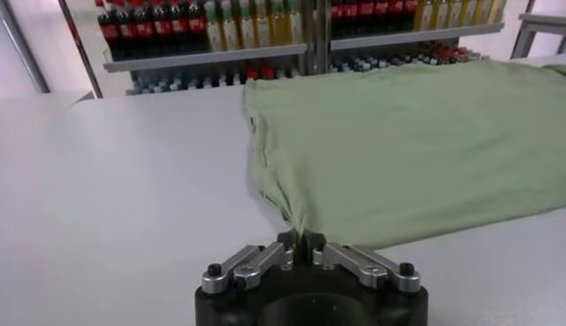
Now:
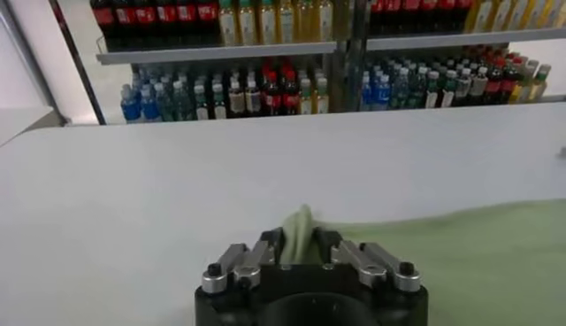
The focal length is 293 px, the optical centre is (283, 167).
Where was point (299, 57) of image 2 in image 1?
[276, 58]
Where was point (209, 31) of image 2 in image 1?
[199, 40]
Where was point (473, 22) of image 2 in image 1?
[419, 22]
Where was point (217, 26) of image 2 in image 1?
[206, 35]
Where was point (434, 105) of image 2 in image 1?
hidden
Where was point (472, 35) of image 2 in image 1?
[420, 33]
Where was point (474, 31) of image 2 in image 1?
[421, 29]
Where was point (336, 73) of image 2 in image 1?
[310, 71]
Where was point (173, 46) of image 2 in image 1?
[169, 54]
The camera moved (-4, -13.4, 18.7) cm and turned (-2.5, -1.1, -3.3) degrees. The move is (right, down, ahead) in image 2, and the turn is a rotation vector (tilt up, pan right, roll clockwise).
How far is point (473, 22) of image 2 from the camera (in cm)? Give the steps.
In image 1: (419, 22)
Lens distortion: small
Corrected for the turn = (419, 22) rotated by (2.5, 1.1, 3.3) degrees = (438, 13)
Parallax in x = 438 - 473 = -35 px
Pixels from centre = 438 - 283 = 155 px
Depth = (focal length * move right - pixels from centre * move ahead) / parallax = (293 * (-4) - 155 * 18.7) / (-35) = (-1172 - 2898.5) / (-35) = -4070.5 / (-35) = 116.3 cm
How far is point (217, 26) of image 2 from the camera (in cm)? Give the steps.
In image 1: (206, 35)
Lens distortion: small
Corrected for the turn = (206, 35) rotated by (2.5, 1.1, 3.3) degrees = (219, 16)
Parallax in y = 16 - 26 = -10 px
Pixels from centre = 16 - 167 = -151 px
Depth = (focal length * move down - pixels from centre * move ahead) / parallax = (293 * (-13.4) - (-151) * 18.7) / (-10) = (-3926.2 - (-2823.7)) / (-10) = -1102.5 / (-10) = 110.2 cm
